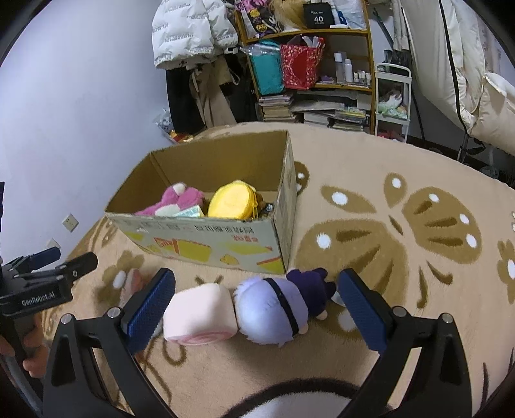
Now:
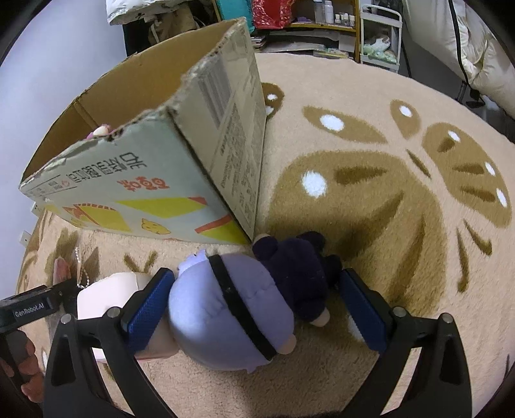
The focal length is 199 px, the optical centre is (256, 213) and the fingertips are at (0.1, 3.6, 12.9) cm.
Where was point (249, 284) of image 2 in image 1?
[289, 292]
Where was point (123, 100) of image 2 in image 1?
[195, 167]
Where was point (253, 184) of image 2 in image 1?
[289, 240]
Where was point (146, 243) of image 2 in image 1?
[213, 270]
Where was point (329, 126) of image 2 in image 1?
[337, 202]
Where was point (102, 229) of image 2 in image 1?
[176, 257]
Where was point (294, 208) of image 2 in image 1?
[311, 254]
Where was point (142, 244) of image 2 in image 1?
[210, 270]
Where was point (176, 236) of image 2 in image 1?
[240, 266]
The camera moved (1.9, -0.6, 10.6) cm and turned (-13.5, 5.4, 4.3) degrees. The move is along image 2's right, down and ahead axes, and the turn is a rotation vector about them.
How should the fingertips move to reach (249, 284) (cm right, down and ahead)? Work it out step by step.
Match in image 1: (289, 292)
Lens distortion: too large to triangulate
Depth by eye ≈ 8.7 cm
Right of the camera = (x - centre x) · depth / focal length = (249 - 256) · 8.7 / 199 = -0.3 cm
Down from the camera = (y - centre y) · depth / focal length = (284 - 213) · 8.7 / 199 = 3.1 cm
From the fingertips = (right, down, depth) - fingertips = (-0.3, 3.1, 8.7) - (0.1, 3.6, 12.9) = (-0.4, -0.5, -4.2) cm
If I closed now, would that point be between the fingertips? maybe
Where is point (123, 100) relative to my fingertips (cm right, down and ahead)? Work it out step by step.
Match in image 1: (195, 167)
Lens distortion: too large to triangulate
Depth by eye ≈ 16.6 cm
Right of the camera ≈ -15.7 cm
Down from the camera ≈ -13.3 cm
From the fingertips = (right, down, depth) - fingertips = (-15.7, -13.3, 16.6) - (0.1, 3.6, 12.9) = (-15.8, -16.9, 3.7) cm
If I closed now, would that point be between the fingertips? no
